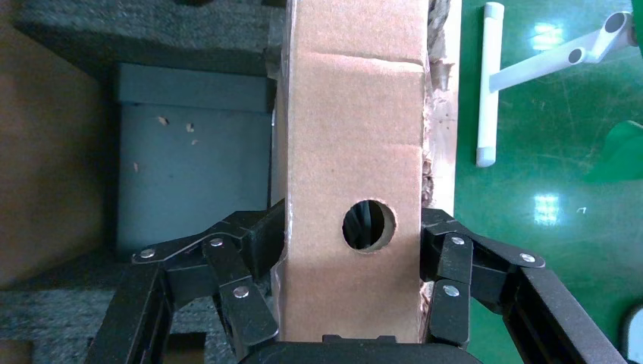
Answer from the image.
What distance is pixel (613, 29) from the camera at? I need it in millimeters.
639 mm

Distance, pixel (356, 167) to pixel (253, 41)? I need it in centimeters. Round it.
23 cm

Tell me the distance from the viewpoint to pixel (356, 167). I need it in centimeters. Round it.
12 cm

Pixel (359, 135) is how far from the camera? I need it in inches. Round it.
5 in

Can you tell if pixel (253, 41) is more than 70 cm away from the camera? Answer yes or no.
no

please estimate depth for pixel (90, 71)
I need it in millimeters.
357 mm

